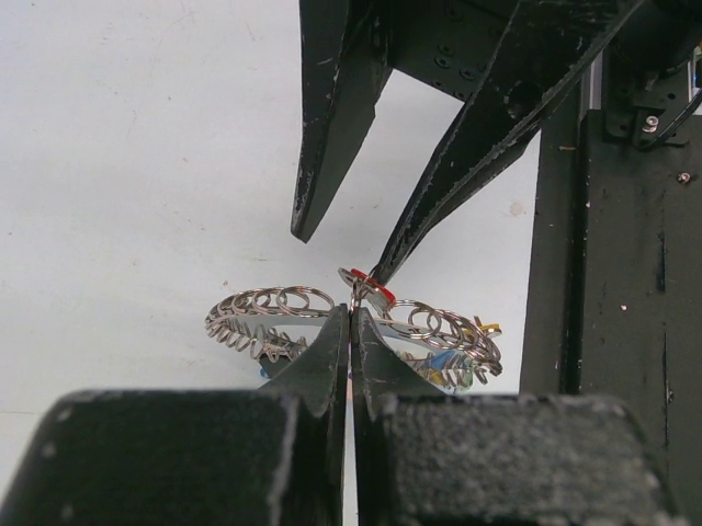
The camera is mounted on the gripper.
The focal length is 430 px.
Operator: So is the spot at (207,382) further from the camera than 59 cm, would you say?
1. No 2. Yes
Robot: 1.
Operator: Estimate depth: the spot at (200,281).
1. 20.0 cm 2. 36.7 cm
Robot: 2.
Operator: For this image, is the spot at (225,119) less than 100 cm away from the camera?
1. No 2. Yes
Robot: 2.
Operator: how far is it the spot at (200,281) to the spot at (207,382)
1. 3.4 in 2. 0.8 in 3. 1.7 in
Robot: 1.
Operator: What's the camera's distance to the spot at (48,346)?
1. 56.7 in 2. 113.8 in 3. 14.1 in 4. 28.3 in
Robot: 3.
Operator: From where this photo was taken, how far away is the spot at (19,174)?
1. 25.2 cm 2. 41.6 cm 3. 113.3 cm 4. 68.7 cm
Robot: 2.
